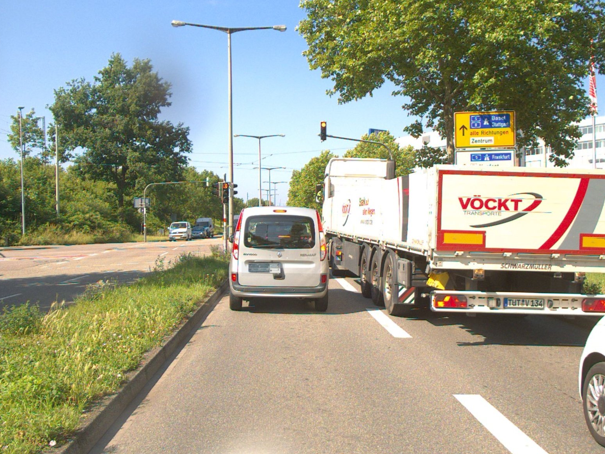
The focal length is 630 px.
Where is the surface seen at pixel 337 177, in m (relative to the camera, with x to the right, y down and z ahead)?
(1.25, -1.67, 22.17)

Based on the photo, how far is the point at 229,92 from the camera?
29.0m

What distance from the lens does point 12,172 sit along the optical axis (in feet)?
175

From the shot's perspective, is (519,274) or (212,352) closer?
(212,352)

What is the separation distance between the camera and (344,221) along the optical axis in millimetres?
17019

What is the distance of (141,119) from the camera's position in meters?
76.2

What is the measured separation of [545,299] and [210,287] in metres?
6.28

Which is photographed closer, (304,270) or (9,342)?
(9,342)

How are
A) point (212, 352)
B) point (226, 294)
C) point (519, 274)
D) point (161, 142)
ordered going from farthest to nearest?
point (161, 142)
point (226, 294)
point (519, 274)
point (212, 352)

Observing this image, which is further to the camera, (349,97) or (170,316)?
(349,97)

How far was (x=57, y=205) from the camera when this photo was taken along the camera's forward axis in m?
54.5

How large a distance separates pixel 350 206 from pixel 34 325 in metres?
9.90

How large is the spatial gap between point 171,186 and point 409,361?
7123cm

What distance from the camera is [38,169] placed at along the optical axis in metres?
72.8

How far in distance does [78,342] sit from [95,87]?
73.8 metres

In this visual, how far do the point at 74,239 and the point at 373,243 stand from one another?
4294cm

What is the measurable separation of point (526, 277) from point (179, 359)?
19.2 feet

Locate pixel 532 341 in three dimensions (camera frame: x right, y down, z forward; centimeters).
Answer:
(308, 146, 855)

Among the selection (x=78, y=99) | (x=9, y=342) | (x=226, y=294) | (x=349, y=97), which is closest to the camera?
(x=9, y=342)

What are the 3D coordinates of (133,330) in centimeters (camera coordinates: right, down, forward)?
(-200, 116, 736)

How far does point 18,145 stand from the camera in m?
59.8

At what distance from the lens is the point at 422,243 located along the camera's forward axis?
838cm

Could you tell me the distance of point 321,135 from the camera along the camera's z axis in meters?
29.5
